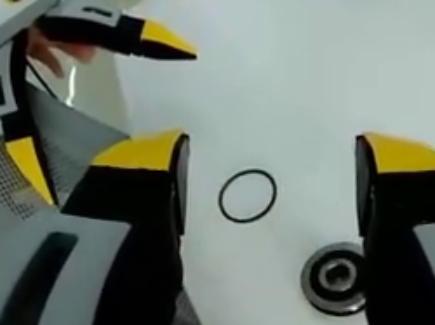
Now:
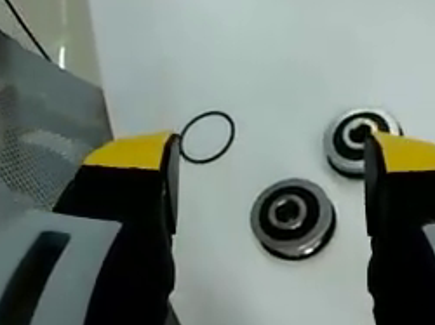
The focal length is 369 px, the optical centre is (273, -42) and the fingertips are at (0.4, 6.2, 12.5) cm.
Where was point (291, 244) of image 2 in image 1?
[341, 303]
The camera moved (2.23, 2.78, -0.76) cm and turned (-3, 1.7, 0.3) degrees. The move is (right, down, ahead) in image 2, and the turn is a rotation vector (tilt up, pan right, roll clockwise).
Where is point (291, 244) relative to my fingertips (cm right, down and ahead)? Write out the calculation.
Match in image 1: (341, 303)
Lens distortion: too large to triangulate
Depth by eye ≈ 13.5 cm
Right of the camera ≈ 0.9 cm
Down from the camera ≈ 13.5 cm
From the fingertips = (right, down, depth) − fingertips = (0.9, 13.5, 13.5) − (0.4, 6.2, 12.5) = (0.5, 7.3, 1.0) cm
Between the fingers? no
